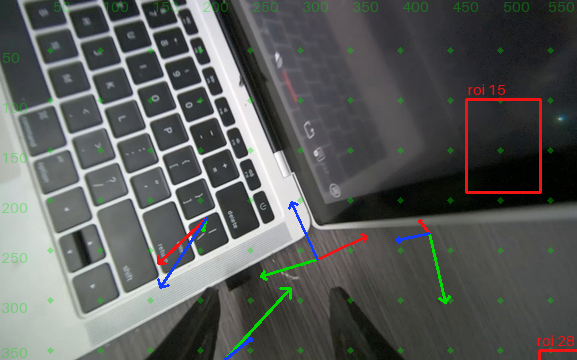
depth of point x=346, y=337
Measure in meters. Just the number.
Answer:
0.075
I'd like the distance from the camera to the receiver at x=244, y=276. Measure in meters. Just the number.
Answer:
0.112
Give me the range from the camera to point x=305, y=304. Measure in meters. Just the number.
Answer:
0.119
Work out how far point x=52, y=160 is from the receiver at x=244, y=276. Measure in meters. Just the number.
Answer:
0.111
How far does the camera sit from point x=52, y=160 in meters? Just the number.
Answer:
0.100
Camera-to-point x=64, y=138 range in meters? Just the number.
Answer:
0.102
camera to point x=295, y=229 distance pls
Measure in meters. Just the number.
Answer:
0.117
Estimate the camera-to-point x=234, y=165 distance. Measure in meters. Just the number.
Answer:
0.116
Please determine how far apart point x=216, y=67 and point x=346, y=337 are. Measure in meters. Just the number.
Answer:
0.141
